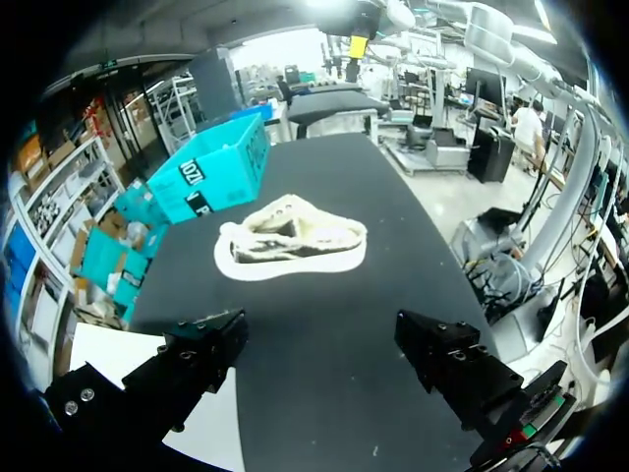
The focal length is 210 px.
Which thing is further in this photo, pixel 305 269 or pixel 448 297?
pixel 305 269

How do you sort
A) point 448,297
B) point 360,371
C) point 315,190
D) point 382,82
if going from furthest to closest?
1. point 382,82
2. point 315,190
3. point 448,297
4. point 360,371

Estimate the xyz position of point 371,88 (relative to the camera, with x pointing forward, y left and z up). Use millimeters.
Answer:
(3789, -1197, 3568)

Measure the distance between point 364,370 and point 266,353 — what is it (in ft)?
0.437

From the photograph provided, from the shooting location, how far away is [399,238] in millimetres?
361

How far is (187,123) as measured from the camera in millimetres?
2448

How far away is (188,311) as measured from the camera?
30.9cm

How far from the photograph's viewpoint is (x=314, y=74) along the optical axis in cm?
373.4

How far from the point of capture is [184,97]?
2.274m

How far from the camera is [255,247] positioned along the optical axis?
30.0cm

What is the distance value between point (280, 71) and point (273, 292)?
18.583 feet

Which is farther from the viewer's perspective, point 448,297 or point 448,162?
point 448,162

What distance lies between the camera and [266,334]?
27.2 cm

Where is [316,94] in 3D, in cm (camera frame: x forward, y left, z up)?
(184.9, 4.1, 159.3)

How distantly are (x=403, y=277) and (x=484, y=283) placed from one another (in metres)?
0.880

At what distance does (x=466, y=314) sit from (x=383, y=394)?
168mm

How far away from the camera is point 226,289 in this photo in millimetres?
334

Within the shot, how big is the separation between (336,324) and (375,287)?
0.271 ft

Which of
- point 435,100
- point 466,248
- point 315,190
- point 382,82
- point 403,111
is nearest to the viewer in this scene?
point 315,190

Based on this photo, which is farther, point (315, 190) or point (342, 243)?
point (315, 190)

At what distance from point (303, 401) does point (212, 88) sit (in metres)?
1.875

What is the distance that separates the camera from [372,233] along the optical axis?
0.377 metres

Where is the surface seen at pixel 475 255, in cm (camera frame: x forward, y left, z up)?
(84.7, -78.7, -6.8)
